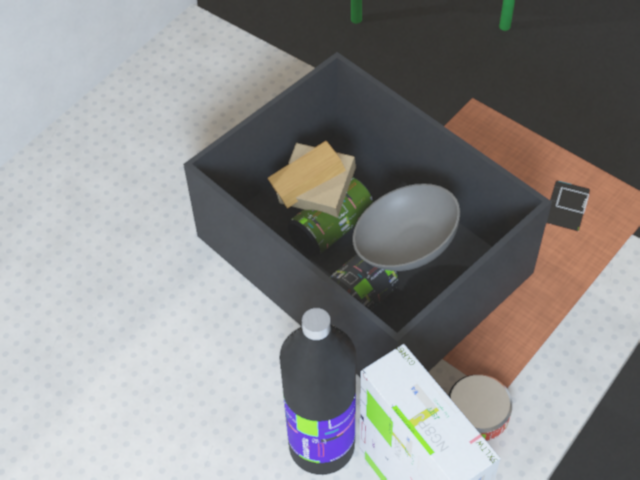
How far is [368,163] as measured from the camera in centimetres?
167.6

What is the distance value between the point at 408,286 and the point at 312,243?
0.498 ft

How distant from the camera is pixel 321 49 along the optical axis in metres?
2.70

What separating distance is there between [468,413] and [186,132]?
0.66 meters

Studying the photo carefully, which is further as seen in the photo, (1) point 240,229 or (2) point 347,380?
(1) point 240,229

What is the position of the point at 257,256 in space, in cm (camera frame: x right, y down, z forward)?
(-8.6, 2.3, 147.0)

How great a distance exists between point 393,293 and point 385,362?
321 millimetres

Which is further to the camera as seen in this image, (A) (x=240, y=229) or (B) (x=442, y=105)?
(B) (x=442, y=105)

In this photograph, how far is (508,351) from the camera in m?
1.48

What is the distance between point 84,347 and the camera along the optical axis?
4.912ft

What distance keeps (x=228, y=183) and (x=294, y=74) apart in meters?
0.32

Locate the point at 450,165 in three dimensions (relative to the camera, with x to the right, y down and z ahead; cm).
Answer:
(18.6, -10.6, 152.9)

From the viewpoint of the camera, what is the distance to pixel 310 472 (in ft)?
4.52

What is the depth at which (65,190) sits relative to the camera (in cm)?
166.2

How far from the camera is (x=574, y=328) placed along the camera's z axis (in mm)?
1499

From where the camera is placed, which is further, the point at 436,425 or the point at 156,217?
the point at 156,217

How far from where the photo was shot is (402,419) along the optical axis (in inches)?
46.43
